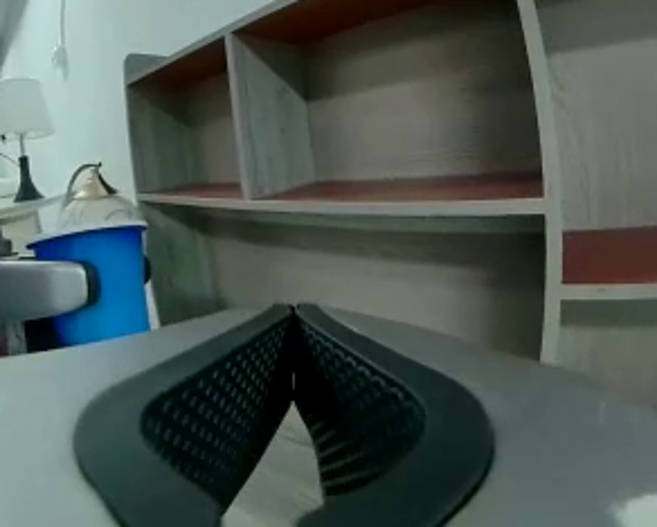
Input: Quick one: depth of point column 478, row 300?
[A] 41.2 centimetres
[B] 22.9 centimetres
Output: A
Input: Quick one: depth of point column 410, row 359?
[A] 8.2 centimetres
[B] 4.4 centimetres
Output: A
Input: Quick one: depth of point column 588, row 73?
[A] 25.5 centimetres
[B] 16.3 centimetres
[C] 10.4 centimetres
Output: A
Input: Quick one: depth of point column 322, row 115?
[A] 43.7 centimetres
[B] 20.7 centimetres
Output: A
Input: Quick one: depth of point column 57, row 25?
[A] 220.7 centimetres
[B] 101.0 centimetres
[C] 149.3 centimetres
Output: B
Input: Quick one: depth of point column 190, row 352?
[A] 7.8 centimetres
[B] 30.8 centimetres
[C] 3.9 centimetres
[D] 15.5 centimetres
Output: A
